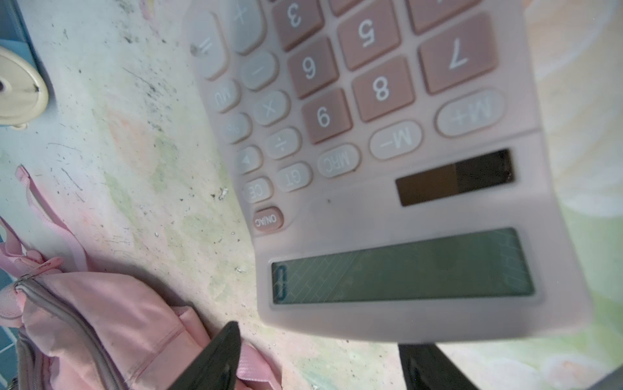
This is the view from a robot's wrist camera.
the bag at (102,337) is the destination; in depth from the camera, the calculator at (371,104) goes farther
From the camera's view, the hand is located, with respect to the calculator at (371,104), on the left.
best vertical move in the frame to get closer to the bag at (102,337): down
